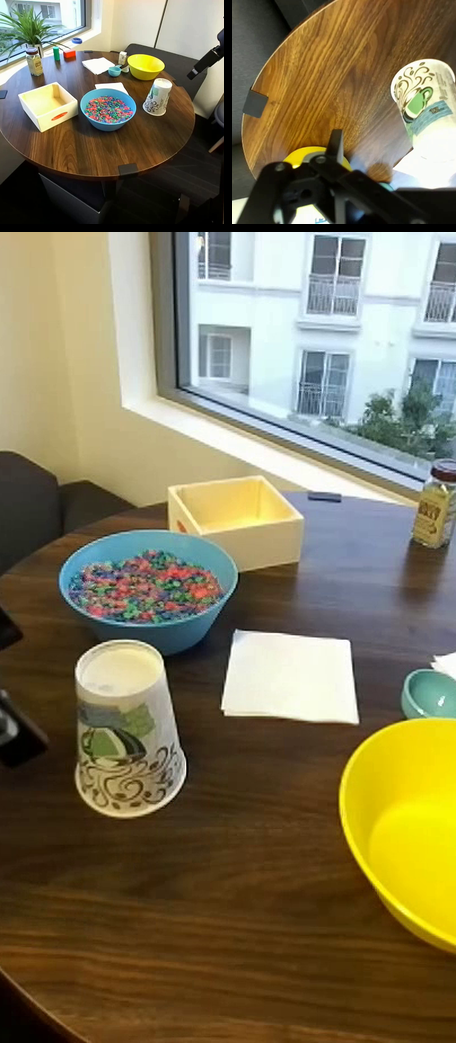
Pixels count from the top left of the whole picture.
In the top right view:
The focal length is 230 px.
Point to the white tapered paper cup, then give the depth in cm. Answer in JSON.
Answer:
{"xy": [431, 107], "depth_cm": 24.2}

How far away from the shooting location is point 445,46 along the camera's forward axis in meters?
0.28

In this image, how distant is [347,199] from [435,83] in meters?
0.21

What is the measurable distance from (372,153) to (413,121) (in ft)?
0.62

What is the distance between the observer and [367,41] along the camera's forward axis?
0.923 ft

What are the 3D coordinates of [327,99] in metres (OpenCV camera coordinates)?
(-0.025, -0.018, 0.348)

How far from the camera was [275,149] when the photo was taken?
0.43 m

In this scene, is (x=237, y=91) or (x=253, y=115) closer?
(x=253, y=115)

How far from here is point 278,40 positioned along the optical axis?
1103 mm

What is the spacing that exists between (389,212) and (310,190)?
5.5cm

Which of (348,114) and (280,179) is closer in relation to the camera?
(280,179)

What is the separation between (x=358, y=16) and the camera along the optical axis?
0.26m

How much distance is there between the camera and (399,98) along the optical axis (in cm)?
29.2

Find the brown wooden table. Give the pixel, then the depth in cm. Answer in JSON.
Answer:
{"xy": [315, 84], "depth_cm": 33.0}

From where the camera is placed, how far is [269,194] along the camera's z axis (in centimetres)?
9.2

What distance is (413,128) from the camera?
0.25 m

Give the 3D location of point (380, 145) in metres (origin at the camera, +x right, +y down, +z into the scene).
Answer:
(0.066, 0.062, 0.412)

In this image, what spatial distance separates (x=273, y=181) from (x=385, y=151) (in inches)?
13.45

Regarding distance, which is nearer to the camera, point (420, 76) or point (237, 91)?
point (420, 76)
